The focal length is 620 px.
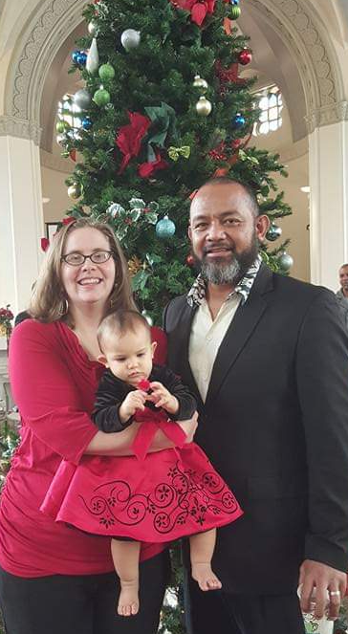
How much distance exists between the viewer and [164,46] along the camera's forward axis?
9.00ft

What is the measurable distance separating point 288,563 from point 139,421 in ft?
2.00

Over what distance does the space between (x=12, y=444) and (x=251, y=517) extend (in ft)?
5.16

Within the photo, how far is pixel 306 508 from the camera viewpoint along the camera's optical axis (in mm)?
1731

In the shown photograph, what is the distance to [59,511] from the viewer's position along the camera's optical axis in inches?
59.5

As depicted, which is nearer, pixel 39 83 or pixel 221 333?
pixel 221 333

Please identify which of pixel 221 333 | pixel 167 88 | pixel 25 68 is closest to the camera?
pixel 221 333

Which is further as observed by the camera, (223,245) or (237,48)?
(237,48)

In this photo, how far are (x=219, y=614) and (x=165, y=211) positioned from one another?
160 cm

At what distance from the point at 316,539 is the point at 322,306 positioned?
2.06ft

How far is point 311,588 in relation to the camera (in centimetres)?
163

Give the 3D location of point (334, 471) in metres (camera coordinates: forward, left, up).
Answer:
(1.63, -0.42, -0.41)

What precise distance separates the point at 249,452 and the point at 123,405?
1.40 feet

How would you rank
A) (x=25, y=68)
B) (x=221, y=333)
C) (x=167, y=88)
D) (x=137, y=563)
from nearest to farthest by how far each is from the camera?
(x=137, y=563)
(x=221, y=333)
(x=167, y=88)
(x=25, y=68)

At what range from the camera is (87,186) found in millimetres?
2841

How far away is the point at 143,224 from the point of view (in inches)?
105

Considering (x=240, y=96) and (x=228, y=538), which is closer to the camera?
(x=228, y=538)

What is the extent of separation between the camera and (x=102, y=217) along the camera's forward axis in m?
2.69

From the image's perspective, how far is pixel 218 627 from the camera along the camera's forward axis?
194 centimetres

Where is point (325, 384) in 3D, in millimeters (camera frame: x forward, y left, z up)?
(1635, -400, -180)

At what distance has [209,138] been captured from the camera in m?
2.74

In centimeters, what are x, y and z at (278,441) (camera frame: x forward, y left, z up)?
(171, -29, -35)

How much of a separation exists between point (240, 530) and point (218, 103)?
1.89 m
